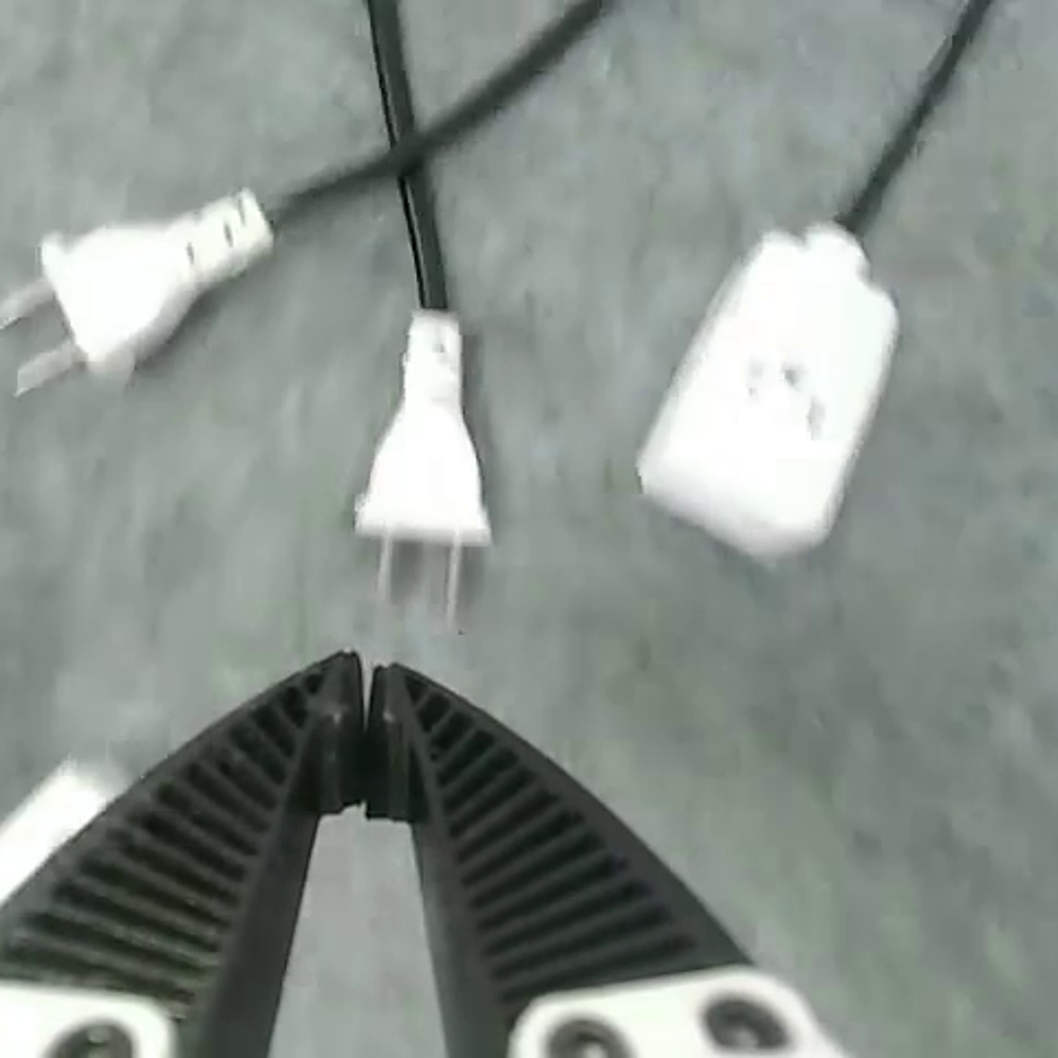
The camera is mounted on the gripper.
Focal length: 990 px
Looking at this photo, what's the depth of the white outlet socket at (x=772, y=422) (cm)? The camera is 17.0cm from the white outlet socket at (x=772, y=422).
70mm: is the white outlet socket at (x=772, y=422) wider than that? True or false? False.
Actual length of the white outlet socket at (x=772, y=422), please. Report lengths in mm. 62mm.
